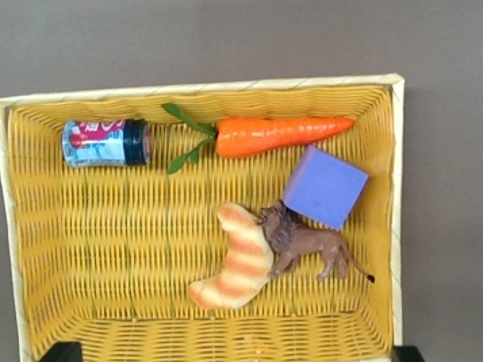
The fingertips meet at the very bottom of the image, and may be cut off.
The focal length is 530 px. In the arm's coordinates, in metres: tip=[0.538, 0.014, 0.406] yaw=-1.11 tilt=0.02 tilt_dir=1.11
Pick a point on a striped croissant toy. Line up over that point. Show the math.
Striped croissant toy: at (248, 265)
Going straight down, the gripper lands at: (268, 186)
Offset right in the picture: about -0.022 m
Offset up in the picture: about -0.078 m
Picture right, in the arm's axes = (cos(yaw), sin(yaw)) = (cos(-1.11), sin(-1.11)) = (0.445, -0.896)
Picture up, in the arm's axes = (-sin(yaw), cos(yaw)) = (0.896, 0.445)
Move = offset right * picture right + offset up * picture up = -0.022 * (0.445, -0.896) + (-0.078) * (0.896, 0.445) = (-0.080, -0.015) m
Goal = tip + move = (0.538, 0.014) + (-0.080, -0.015) = (0.458, -0.001) m
Distance to move = sqrt((-0.080)^2 + (-0.015)^2) = 0.081 m
Lined up already (within 0.02 m)? 0.081 >= 0.02, so no
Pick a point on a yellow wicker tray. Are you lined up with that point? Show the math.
Yellow wicker tray: at (108, 242)
Going straight down, the gripper lands at: (268, 186)
Offset right in the picture: about -0.176 m
Offset up in the picture: about -0.060 m
Picture right, in the arm's axes = (cos(yaw), sin(yaw)) = (cos(-1.11), sin(-1.11)) = (0.445, -0.896)
Picture up, in the arm's axes = (-sin(yaw), cos(yaw)) = (0.896, 0.445)
Move = offset right * picture right + offset up * picture up = -0.176 * (0.445, -0.896) + (-0.060) * (0.896, 0.445) = (-0.132, 0.131) m
Goal = tip + move = (0.538, 0.014) + (-0.132, 0.131) = (0.406, 0.145) m
Distance to move = sqrt((-0.132)^2 + 0.131^2) = 0.186 m
Lined up (within 0.02 m)? 0.186 >= 0.02, so no
